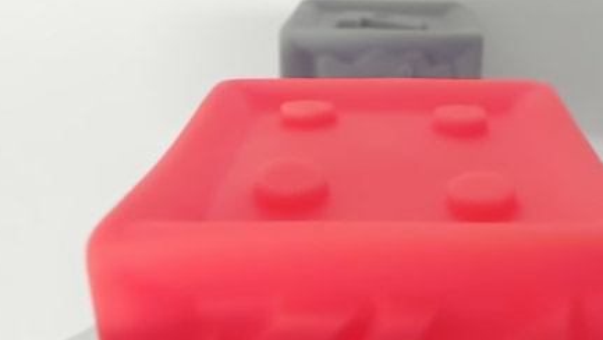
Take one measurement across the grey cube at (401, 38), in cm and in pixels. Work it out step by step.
Actual size ≈ 5.3 cm
Edge pixels: (282, 38), (481, 38)
Size in pixels = 481 - 282 = 199 px
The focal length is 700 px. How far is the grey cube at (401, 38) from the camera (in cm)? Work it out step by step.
Depth = focal length × actual size / size in pixels = 700 × 5.3 / 199 = 18.6 cm
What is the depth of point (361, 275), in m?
0.068
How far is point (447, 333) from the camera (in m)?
0.071
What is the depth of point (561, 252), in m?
0.069
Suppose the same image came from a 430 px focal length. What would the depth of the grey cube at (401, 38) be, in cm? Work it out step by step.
Depth = focal length × actual size / size in pixels = 430 × 5.3 / 199 = 11.5 cm
